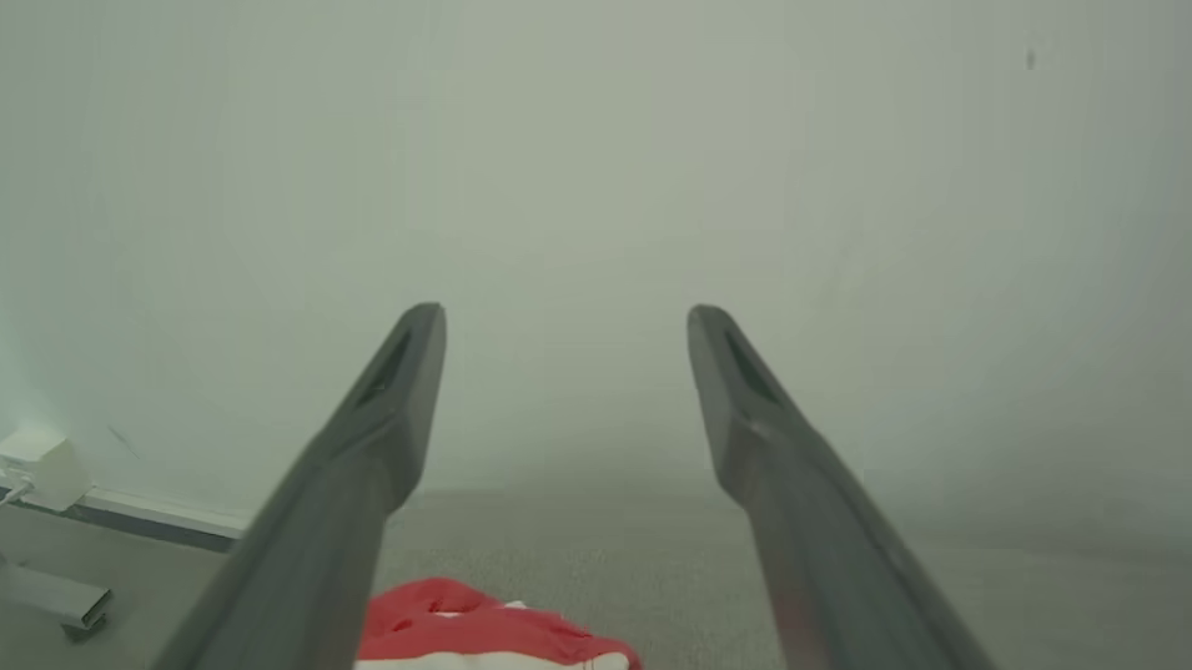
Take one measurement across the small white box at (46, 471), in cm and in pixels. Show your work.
Physical size: about 11.7 cm
Endpoints: (17, 430), (70, 505)
Apparent size = sqrt((70 - 17)^2 + (505 - 430)^2) = 92 px
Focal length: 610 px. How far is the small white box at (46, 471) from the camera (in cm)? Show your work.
Distance = focal length * physical size / apparent size = 610 * 11.7 / 92 = 77.6 cm
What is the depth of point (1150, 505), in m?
0.41
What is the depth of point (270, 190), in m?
0.52
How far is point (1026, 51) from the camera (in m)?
0.34
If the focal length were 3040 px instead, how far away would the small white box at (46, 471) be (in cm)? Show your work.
Distance = focal length * physical size / apparent size = 3040 * 11.7 / 92 = 386.6 cm
